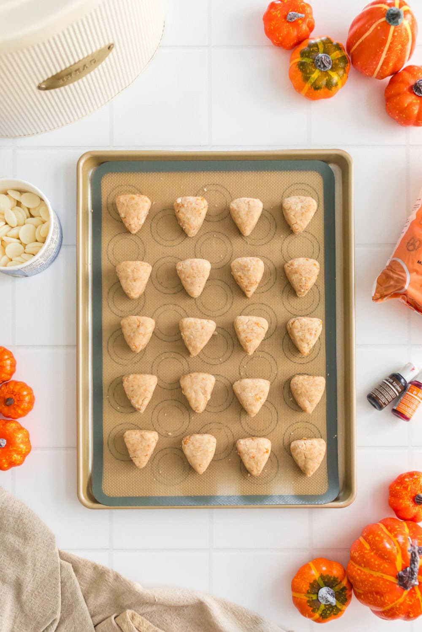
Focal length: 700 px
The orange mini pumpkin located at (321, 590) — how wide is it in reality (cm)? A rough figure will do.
7 centimetres

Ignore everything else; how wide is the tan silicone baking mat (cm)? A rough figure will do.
29 centimetres

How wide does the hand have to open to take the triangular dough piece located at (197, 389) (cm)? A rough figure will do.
5 centimetres

